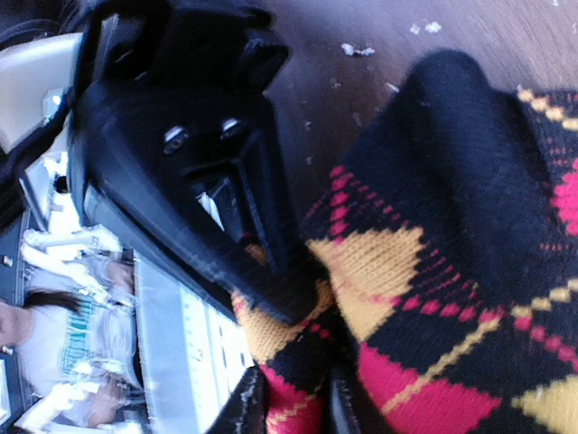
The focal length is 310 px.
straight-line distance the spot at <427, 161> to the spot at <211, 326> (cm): 18.4
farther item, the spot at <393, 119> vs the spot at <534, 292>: spot at <393, 119>
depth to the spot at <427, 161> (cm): 6.5
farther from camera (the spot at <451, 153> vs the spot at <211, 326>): spot at <211, 326>
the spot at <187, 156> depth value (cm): 8.7
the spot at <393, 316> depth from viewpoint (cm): 6.1
